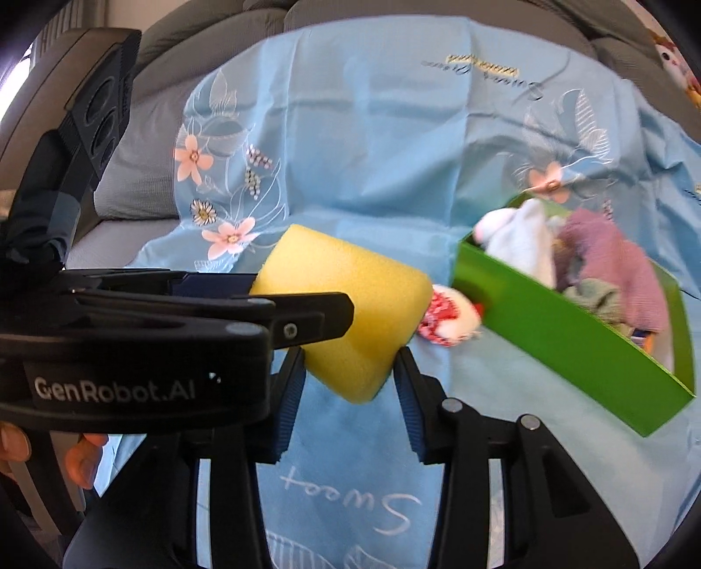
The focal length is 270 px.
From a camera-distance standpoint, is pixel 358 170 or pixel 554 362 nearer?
pixel 554 362

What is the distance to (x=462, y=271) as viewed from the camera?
22.1cm

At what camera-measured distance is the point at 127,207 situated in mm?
470

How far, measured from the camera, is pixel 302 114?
0.337 metres

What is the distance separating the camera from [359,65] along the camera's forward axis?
285 millimetres

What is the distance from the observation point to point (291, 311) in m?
0.079

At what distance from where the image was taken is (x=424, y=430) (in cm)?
6.7

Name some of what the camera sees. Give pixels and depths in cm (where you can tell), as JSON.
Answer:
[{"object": "green box", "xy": [570, 337], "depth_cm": 15.4}, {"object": "pink cloth", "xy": [614, 272]}, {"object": "white plush", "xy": [522, 245], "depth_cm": 17.7}]

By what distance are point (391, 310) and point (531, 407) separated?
0.526 ft

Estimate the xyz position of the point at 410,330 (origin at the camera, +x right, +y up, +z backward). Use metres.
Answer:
(0.024, -0.018, -0.105)

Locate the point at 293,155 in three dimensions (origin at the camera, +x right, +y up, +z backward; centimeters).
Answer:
(-9.0, 20.1, -37.2)

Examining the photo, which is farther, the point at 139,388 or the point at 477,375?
the point at 477,375

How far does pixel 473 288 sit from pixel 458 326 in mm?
43

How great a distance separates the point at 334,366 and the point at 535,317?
16.6 cm

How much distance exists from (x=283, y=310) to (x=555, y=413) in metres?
0.217

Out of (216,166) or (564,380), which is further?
(216,166)

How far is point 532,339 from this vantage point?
188mm

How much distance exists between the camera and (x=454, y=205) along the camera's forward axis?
0.335 m
